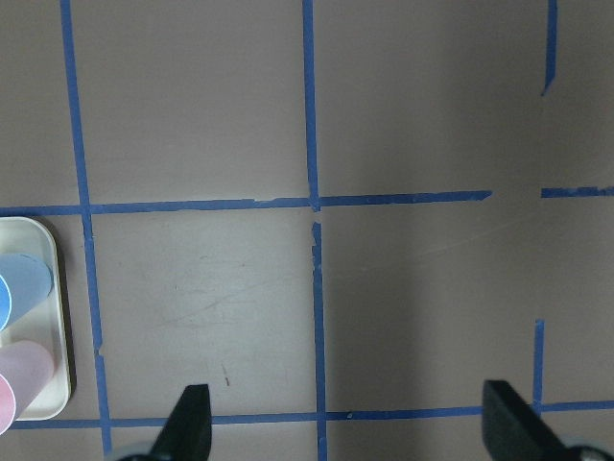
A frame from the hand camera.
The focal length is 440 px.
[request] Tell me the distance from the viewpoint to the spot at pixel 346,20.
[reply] 0.444 m
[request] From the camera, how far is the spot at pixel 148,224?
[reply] 0.470 m
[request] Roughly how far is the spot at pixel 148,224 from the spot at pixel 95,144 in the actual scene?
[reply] 0.097 m
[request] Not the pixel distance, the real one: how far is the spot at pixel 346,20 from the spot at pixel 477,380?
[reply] 0.408 m
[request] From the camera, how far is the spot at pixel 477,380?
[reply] 0.494 m
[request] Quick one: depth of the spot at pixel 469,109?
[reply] 0.456 m
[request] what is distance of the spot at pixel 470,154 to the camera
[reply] 0.462 m
